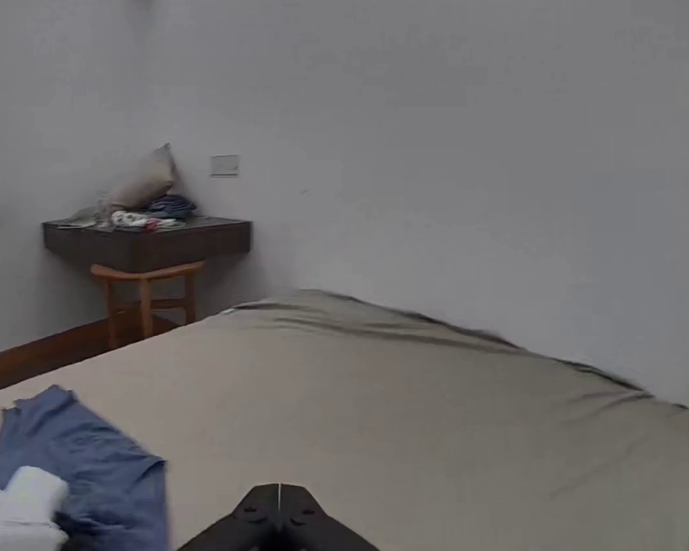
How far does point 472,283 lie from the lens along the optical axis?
1206 millimetres

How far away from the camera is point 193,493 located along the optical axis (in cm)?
40.9

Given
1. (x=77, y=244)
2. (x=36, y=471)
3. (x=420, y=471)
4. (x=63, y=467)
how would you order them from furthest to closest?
(x=77, y=244)
(x=420, y=471)
(x=63, y=467)
(x=36, y=471)

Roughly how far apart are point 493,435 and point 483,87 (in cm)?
102.1

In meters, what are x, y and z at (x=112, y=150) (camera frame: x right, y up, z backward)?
(-1.232, 0.750, -1.715)

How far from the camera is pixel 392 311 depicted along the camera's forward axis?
130.9cm

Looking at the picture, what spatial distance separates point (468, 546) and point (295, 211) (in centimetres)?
129.3

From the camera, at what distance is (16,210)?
4.240 feet

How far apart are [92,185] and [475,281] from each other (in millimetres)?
1886

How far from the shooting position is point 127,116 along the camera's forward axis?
175.0 centimetres

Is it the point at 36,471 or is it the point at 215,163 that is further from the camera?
the point at 215,163

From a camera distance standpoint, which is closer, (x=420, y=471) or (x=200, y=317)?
(x=420, y=471)

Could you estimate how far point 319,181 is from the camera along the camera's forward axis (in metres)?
1.401

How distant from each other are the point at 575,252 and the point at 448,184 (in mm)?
458

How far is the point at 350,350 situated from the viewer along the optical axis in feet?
3.130

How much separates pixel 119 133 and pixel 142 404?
1782mm

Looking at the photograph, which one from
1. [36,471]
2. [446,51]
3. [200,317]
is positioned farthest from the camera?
[200,317]

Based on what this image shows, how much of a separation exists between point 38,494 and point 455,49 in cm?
145.6

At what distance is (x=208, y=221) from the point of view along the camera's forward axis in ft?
4.909

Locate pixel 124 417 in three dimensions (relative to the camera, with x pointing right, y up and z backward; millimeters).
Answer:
(-383, -244, -536)

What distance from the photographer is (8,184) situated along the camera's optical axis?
1234 mm

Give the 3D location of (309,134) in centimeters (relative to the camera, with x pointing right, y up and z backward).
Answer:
(-11.7, 55.1, -138.5)

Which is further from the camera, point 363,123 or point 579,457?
point 363,123
